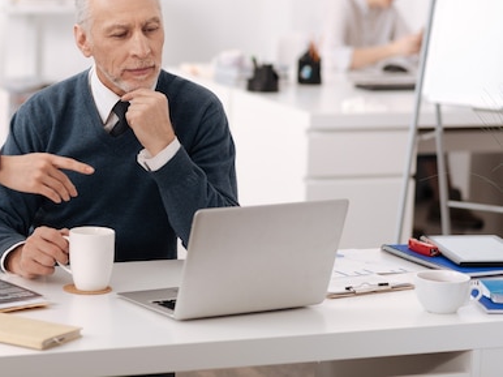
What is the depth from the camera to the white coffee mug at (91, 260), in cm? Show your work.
Edge pixels: (87, 226), (87, 293)
Actual span parallel to the image plane ≈ 10.8 cm
Span in the image = 293 - 226 = 67 px
Focal length ≈ 2080 px
Distance from the camera = focal length · actual span / span in the image = 2080 · 10.8 / 67 = 335.3 cm
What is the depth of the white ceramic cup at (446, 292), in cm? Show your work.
Edge pixels: (414, 289), (470, 289)
Actual span parallel to the image plane ≈ 8.8 cm
Span in the image = 470 - 414 = 56 px
Distance from the camera = focal length · actual span / span in the image = 2080 · 8.8 / 56 = 326.9 cm
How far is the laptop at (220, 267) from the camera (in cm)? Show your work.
Edge pixels: (119, 293), (331, 277)
Actual span parallel to the image plane ≈ 32.6 cm
Span in the image = √((331 - 119)² + (293 - 277)²) = 213 px
Distance from the camera = focal length · actual span / span in the image = 2080 · 32.6 / 213 = 318.3 cm
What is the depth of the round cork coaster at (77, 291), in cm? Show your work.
Edge pixels: (63, 288), (110, 291)
Actual span parallel to the image plane ≈ 7.6 cm
Span in the image = √((110 - 63)² + (291 - 288)²) = 47 px
Distance from the camera = focal length · actual span / span in the image = 2080 · 7.6 / 47 = 336.3 cm
